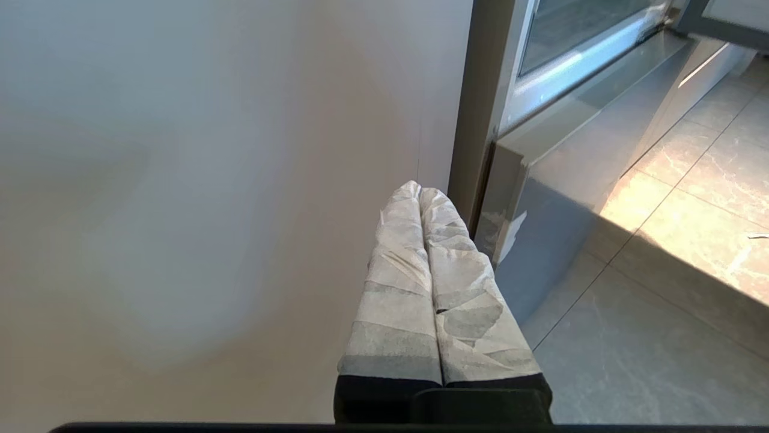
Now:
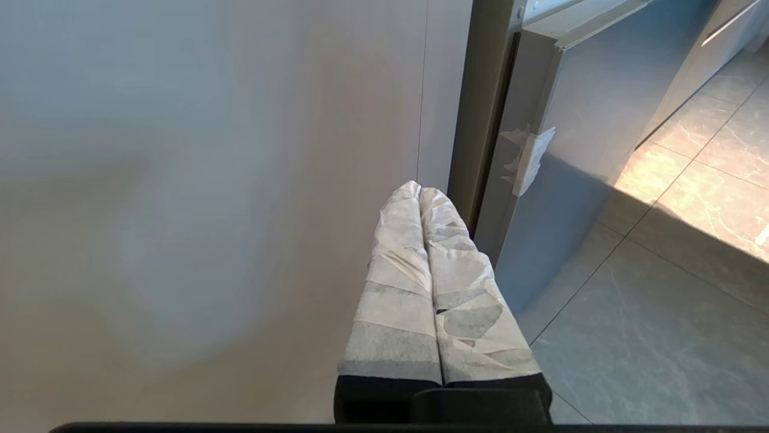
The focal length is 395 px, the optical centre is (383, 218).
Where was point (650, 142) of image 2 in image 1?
[635, 170]
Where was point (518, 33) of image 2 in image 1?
[493, 144]
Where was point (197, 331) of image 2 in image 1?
[237, 393]
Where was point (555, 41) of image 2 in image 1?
[521, 157]
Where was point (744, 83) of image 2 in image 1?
[726, 110]
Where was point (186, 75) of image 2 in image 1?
[244, 237]
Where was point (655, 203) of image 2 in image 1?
[637, 231]
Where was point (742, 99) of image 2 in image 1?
[724, 126]
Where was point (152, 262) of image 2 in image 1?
[211, 354]
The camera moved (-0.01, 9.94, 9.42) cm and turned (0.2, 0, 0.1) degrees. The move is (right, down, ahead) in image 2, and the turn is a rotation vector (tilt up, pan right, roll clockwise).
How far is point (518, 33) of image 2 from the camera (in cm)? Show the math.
In image 1: (493, 144)
Lens distortion: small
With the camera's turn undone = (493, 144) rotated by (-0.2, 0, -0.1) degrees = (493, 145)
Parallax in y = 145 - 33 = 112 px
Pixels from centre = 145 - 218 = -73 px
Depth = (focal length * move down - pixels from centre * move ahead) / parallax = (395 * 9.94 - (-73) * 9.42) / 112 = (3926.3 - (-687.66)) / 112 = 4613.96 / 112 = 41.2 cm
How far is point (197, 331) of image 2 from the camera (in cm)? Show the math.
In image 1: (237, 393)
Lens distortion: small
With the camera's turn undone = (237, 393) rotated by (-0.2, 0, -0.1) degrees = (237, 395)
Parallax in y = 395 - 331 = 64 px
Pixels from centre = 395 - 218 = 177 px
Depth = (focal length * move down - pixels from centre * move ahead) / parallax = (395 * 9.94 - 177 * 9.42) / 64 = (3926.3 - 1667.34) / 64 = 2258.96 / 64 = 35.3 cm
